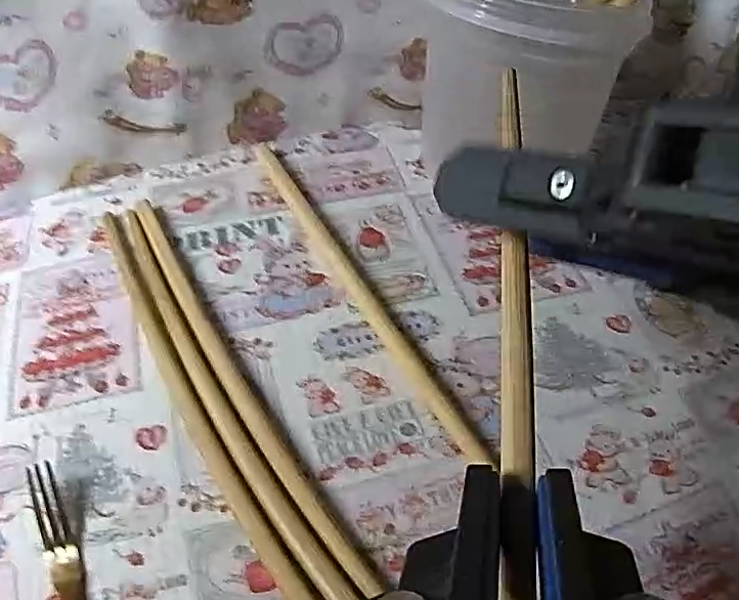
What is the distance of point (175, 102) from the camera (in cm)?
27.4

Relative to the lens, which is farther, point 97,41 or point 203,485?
point 97,41

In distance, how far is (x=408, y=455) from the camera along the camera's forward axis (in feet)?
0.64

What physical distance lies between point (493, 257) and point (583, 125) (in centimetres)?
7.1

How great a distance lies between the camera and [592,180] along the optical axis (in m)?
0.12

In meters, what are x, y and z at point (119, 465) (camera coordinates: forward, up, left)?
(0.190, -0.052, 0.084)

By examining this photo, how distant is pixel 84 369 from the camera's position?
0.21 metres

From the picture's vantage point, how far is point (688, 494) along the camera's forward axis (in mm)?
182

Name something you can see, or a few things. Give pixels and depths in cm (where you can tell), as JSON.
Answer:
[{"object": "small gold fork", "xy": [58, 550], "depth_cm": 16.7}, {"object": "clear plastic cup", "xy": [529, 48]}, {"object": "single bamboo chopstick", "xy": [513, 295]}]

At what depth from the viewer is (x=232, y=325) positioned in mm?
230

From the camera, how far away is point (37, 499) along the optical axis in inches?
6.96

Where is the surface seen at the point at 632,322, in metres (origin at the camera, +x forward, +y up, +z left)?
(0.234, -0.008, -0.104)

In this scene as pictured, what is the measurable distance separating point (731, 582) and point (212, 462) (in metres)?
0.17

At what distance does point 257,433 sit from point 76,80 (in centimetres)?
17.6

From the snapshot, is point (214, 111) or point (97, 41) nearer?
point (97, 41)

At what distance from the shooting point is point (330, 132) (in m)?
0.32

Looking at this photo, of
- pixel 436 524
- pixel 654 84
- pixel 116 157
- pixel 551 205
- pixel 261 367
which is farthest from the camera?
pixel 654 84

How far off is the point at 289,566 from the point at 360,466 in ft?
0.13
